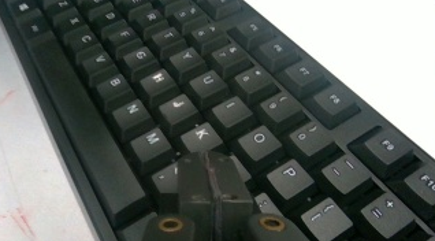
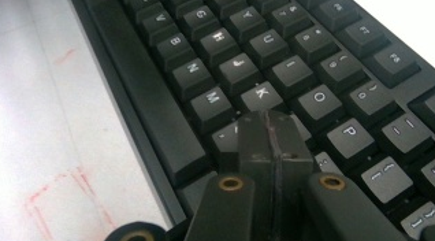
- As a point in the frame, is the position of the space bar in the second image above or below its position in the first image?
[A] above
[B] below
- A
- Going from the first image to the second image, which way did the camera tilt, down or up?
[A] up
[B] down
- B
